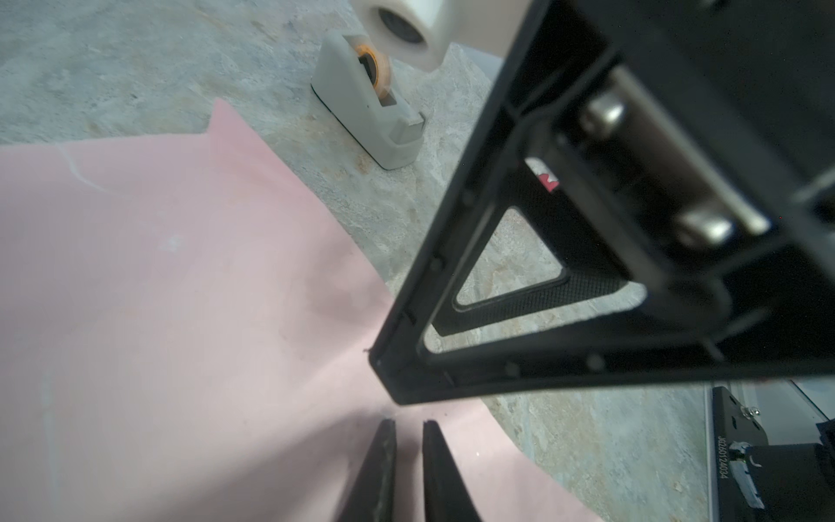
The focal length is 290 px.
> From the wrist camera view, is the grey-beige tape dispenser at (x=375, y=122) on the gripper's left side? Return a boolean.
true
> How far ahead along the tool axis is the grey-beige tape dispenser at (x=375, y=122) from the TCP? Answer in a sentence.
The forward distance from the fingertips along the approach axis to the grey-beige tape dispenser at (x=375, y=122) is 8.6 inches.
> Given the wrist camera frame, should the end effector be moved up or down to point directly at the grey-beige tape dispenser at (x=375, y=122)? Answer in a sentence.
In image space, the end effector points at the grey-beige tape dispenser at (x=375, y=122) after moving up.
